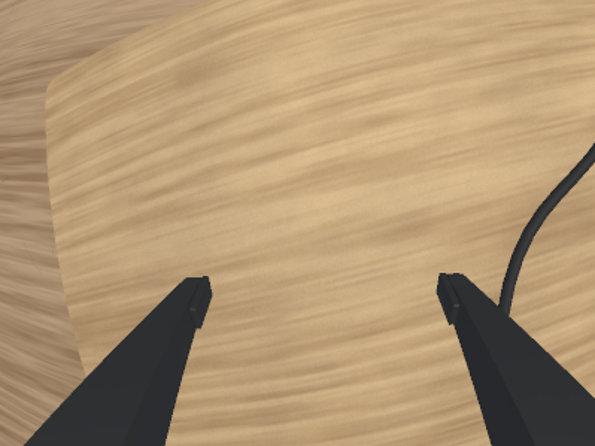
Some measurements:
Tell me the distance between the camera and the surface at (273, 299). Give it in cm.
15.2
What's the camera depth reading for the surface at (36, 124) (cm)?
18.5
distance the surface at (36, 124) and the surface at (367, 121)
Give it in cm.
18.2
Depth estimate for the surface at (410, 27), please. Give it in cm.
14.8
